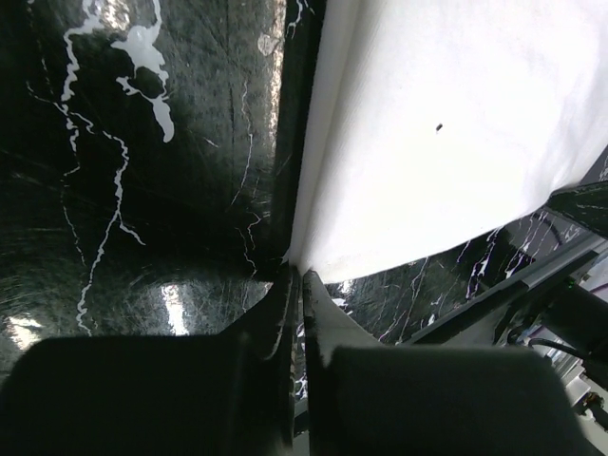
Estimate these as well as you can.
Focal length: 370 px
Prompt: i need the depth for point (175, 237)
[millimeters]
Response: 112 mm

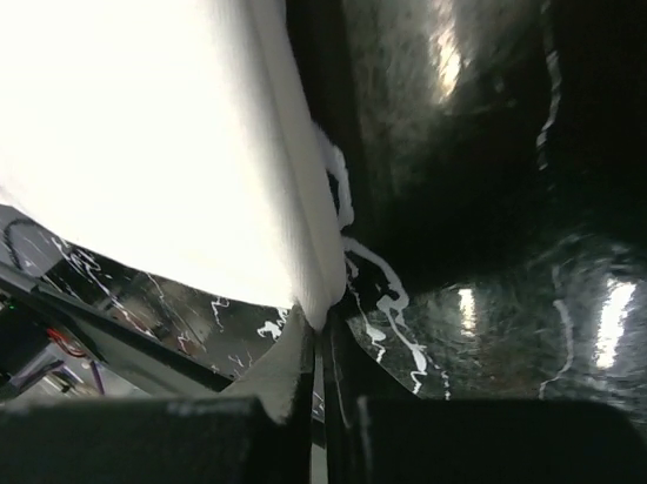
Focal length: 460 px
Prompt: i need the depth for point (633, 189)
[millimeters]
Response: 72 mm

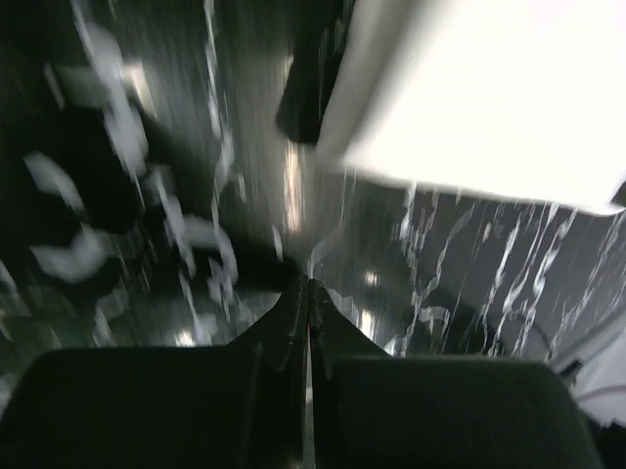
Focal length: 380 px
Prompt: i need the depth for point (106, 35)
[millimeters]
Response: 83 mm

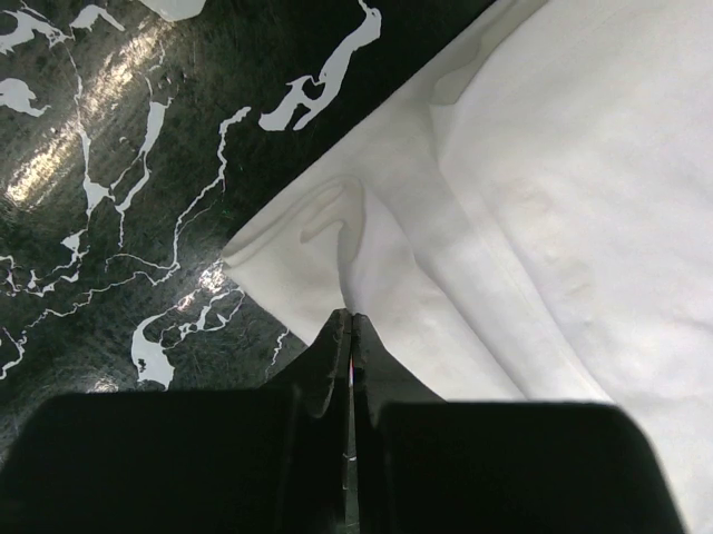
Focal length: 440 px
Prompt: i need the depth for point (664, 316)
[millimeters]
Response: 211 mm

